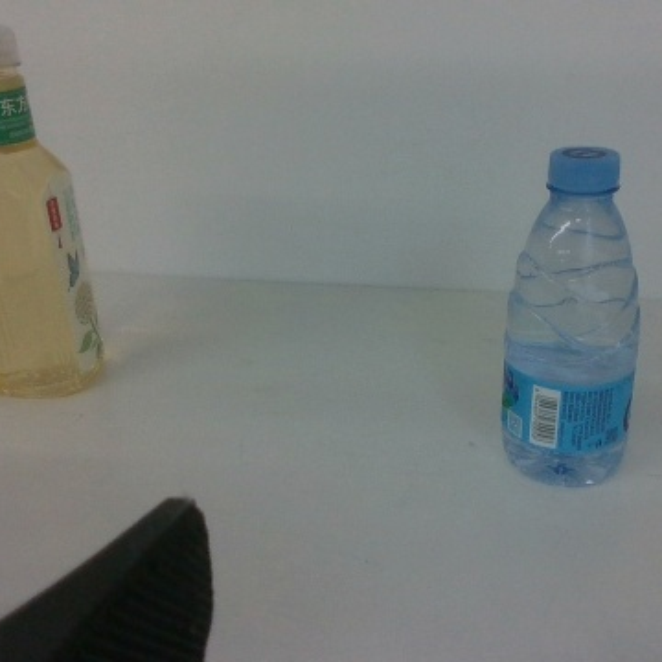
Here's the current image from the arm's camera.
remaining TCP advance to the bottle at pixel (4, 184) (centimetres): 34.4
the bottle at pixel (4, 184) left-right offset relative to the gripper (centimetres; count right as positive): -22.5
